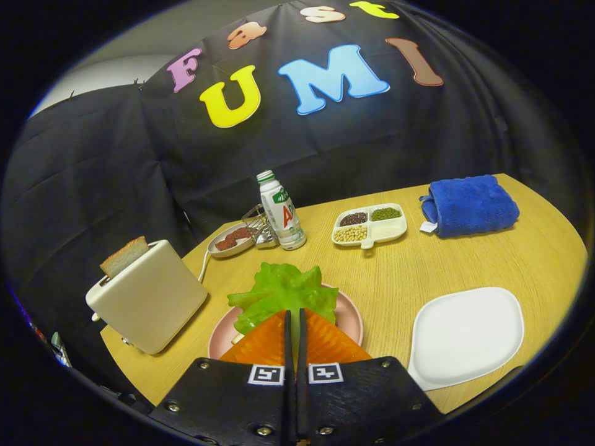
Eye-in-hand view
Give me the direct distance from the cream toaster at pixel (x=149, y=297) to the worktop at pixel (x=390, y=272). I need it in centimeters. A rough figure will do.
41 centimeters.
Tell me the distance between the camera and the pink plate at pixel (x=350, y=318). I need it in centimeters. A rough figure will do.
22 centimeters.
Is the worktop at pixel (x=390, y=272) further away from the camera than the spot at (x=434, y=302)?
Yes.
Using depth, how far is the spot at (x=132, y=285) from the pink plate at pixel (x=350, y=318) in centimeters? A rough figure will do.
34 centimeters.
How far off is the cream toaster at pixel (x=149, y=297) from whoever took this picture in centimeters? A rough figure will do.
26 centimeters.
